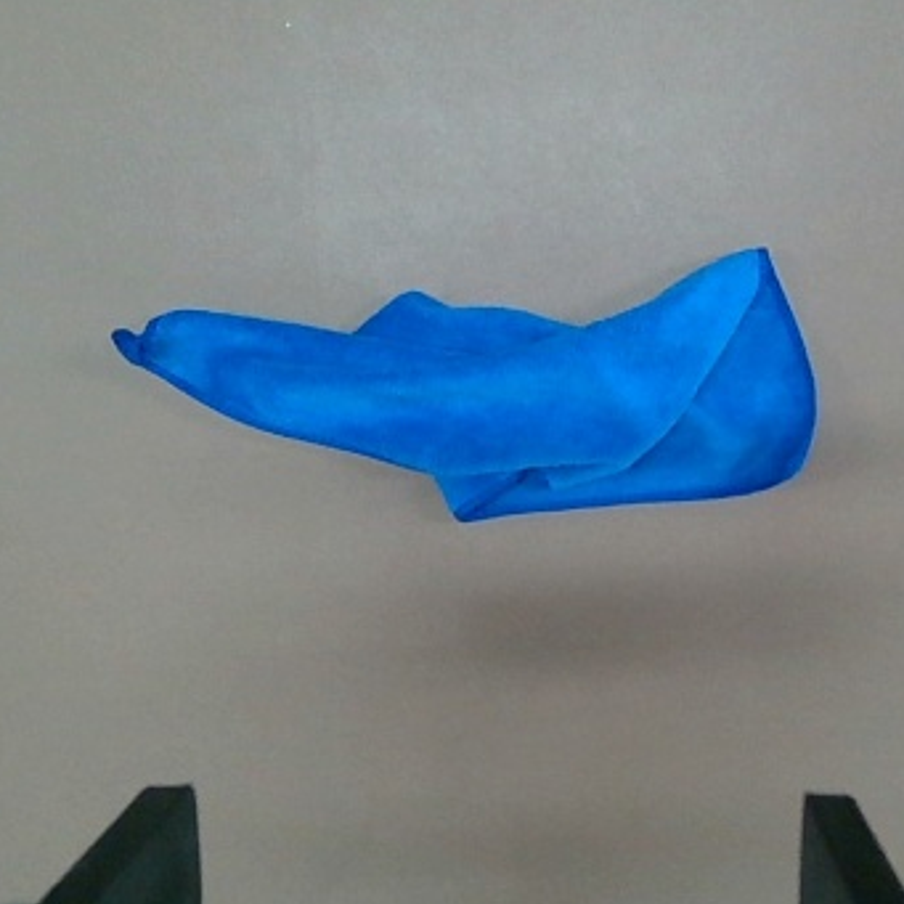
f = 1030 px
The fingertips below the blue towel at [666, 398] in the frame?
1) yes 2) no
1)
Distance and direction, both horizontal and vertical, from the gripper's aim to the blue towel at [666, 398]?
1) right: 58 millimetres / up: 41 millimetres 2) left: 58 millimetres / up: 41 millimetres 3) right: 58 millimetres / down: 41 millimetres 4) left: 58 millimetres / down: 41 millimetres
1)
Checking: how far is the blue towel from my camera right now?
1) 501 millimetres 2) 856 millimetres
1)
